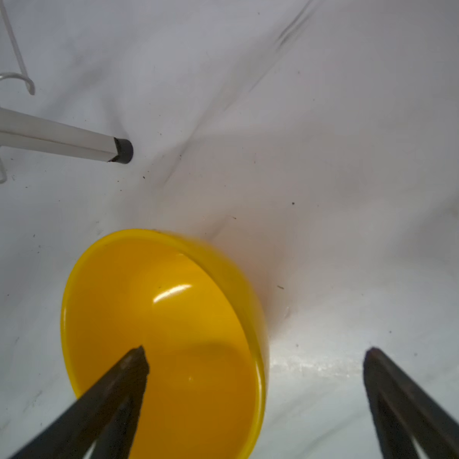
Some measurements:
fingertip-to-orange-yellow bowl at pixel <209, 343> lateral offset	2.5cm to the left
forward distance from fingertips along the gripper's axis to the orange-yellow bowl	4.9cm
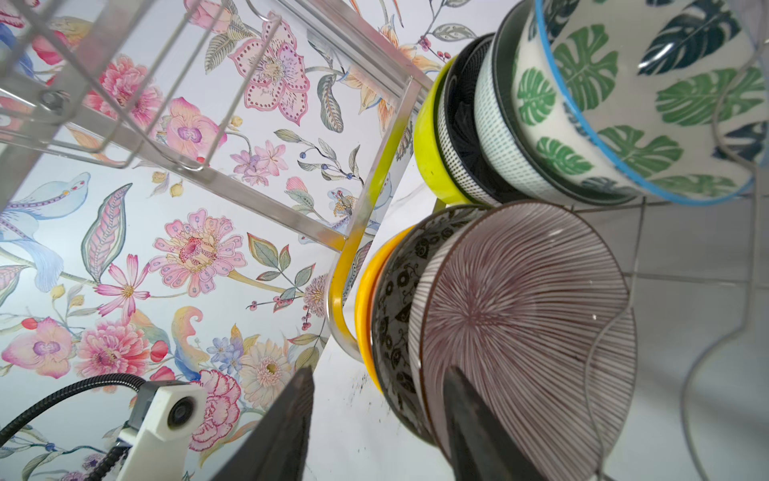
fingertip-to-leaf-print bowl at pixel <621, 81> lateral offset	14.7cm to the right
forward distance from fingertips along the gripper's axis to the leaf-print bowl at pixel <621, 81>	11.4cm
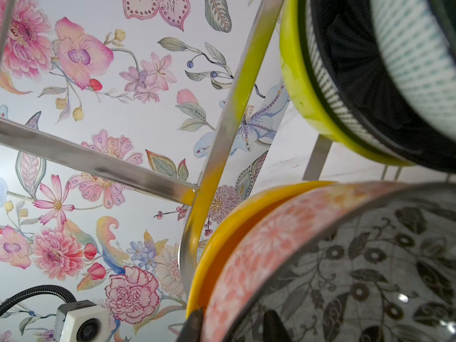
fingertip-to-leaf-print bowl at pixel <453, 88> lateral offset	4.9cm to the right
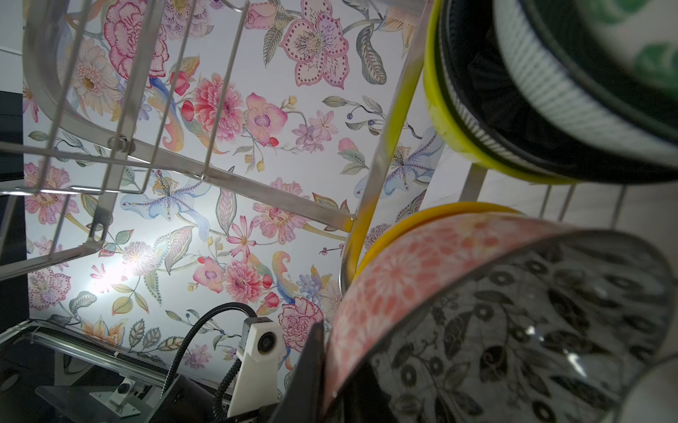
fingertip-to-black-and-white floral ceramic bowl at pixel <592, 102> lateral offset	6.1cm to the right
